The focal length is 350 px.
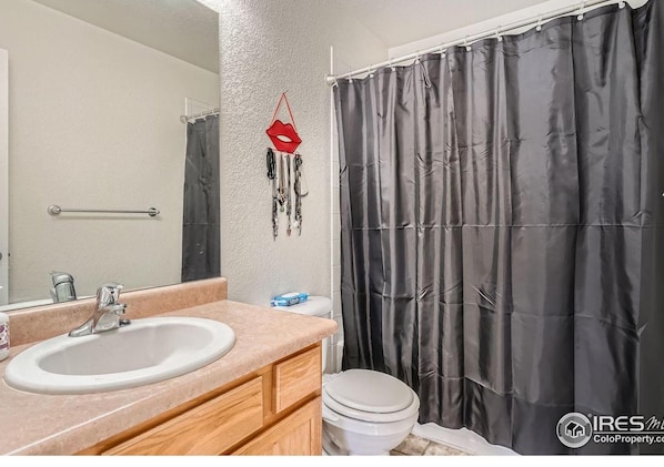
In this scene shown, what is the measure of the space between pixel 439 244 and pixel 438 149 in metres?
0.45

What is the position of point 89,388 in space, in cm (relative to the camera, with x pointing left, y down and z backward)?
(43, 27, -63)

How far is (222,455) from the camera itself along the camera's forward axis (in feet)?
2.48

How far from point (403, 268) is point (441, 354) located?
0.44 m

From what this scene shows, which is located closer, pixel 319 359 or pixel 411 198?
pixel 319 359

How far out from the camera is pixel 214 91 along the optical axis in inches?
52.7

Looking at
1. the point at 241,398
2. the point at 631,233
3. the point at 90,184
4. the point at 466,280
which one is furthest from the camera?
the point at 466,280

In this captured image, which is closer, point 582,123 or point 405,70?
point 582,123

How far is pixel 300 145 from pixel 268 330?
3.45ft

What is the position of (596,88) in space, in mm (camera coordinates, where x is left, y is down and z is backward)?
(-994, -546, -1304)

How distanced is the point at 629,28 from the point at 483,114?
1.74ft

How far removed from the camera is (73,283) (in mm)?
1001

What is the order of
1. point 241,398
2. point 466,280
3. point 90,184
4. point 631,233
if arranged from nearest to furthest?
point 241,398, point 90,184, point 631,233, point 466,280

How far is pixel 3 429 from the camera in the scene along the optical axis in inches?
20.7

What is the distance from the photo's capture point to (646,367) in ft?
3.94

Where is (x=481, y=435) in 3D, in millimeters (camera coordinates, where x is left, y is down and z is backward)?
(-677, 916, -1591)

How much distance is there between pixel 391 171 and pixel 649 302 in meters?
1.13

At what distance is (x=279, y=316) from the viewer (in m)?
1.12

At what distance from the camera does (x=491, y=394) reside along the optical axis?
5.03 ft

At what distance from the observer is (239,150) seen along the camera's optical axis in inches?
56.9

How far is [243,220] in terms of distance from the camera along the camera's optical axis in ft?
4.84

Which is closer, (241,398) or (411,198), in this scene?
(241,398)

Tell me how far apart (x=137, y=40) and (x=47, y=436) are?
1135 mm
